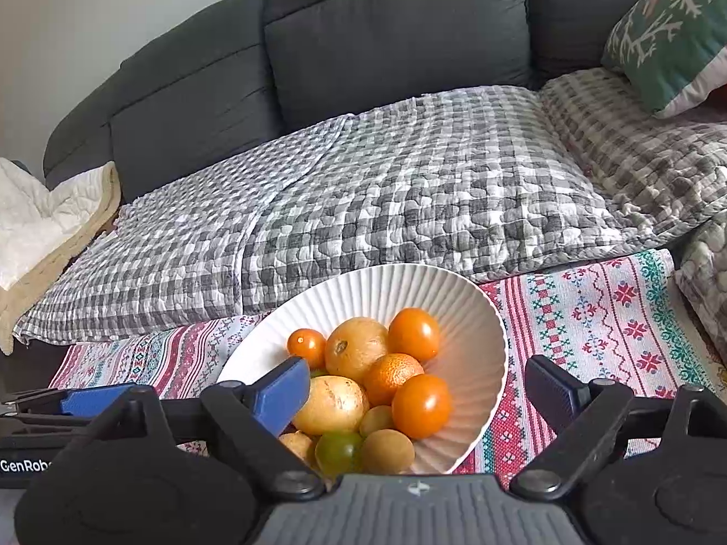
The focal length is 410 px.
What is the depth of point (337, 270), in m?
0.370
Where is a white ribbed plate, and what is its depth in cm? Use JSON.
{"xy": [470, 360], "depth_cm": 24.1}
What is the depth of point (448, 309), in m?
0.283
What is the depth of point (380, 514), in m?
0.050
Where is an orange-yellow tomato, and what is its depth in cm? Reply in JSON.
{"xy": [421, 403], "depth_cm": 20.4}
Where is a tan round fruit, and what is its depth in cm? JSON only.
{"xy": [335, 405], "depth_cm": 22.1}
